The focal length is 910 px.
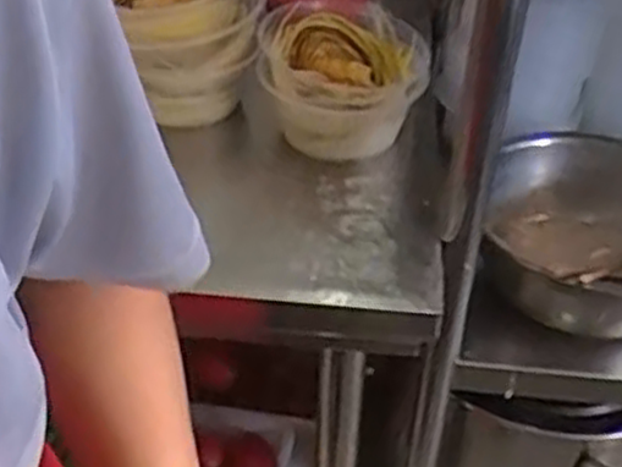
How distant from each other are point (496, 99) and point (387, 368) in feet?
2.07

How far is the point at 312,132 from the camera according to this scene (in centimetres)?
87.4

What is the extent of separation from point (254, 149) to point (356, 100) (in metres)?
0.15

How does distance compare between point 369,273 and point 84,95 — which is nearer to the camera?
point 84,95

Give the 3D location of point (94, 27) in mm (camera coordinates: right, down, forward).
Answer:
(-66, -62, 274)

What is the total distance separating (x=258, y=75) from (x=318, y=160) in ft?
0.34

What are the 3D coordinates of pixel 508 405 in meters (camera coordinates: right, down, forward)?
(0.205, 0.178, 0.947)

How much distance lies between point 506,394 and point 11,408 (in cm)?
71.9

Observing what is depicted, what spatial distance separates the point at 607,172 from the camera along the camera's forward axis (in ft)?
3.43

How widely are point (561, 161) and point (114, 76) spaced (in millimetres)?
852

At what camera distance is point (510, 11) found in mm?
660

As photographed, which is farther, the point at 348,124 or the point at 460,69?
the point at 460,69

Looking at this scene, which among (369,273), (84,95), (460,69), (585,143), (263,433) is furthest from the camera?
(263,433)

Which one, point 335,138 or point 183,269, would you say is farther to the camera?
point 335,138

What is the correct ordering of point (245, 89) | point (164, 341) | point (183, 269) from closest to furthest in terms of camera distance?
point (183, 269)
point (164, 341)
point (245, 89)

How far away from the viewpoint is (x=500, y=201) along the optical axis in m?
1.06

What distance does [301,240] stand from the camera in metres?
0.82

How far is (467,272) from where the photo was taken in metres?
0.81

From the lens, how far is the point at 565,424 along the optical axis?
38.79 inches

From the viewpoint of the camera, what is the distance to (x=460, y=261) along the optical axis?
803mm

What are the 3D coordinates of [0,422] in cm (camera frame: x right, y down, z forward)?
(-9.4, 5.7, 27.9)

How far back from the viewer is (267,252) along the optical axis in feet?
2.65

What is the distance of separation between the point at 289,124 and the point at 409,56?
13.7 cm
